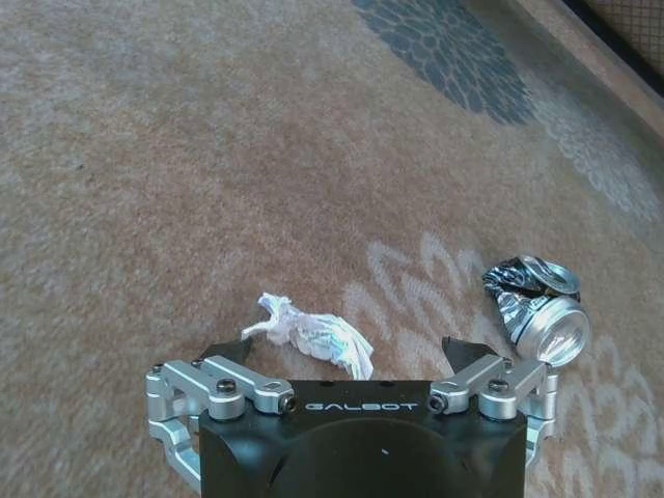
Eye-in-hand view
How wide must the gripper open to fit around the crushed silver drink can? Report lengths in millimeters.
67 mm
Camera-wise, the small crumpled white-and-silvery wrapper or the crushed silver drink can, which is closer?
the small crumpled white-and-silvery wrapper
